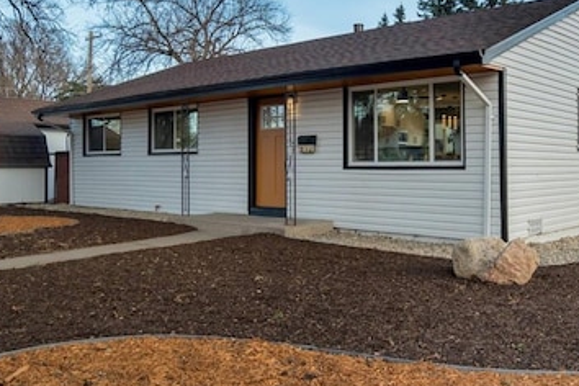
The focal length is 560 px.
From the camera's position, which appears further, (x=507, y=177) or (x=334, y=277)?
(x=507, y=177)

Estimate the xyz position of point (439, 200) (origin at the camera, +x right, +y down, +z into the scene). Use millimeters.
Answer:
(2225, 110, 8067)

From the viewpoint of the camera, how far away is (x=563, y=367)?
3.29 metres

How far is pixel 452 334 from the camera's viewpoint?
397 centimetres

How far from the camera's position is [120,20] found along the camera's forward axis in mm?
30539

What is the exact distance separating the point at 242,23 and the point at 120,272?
1113 inches

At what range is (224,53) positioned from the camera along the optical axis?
32.5 metres

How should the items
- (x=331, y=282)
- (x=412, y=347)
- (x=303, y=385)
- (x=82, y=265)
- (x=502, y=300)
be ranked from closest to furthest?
(x=303, y=385) → (x=412, y=347) → (x=502, y=300) → (x=331, y=282) → (x=82, y=265)

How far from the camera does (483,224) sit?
7550mm

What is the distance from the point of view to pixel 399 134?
8539 mm

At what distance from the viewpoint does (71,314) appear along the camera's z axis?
4.91 m

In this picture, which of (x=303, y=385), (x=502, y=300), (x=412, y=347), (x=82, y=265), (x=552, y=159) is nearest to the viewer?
(x=303, y=385)

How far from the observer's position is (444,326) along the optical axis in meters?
4.17

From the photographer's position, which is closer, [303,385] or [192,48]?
[303,385]

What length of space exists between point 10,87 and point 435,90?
3561 centimetres

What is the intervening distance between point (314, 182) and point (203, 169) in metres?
3.08

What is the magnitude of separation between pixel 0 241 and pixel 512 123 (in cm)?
785

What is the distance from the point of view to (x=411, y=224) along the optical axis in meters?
8.47

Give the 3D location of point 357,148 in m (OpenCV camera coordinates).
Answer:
(1.14, -0.75, 9.14)

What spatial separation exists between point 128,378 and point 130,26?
30067mm

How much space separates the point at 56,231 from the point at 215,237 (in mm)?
3023

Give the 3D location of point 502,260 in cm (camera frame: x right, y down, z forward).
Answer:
(214, 68, 541)

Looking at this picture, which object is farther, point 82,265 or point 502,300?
point 82,265
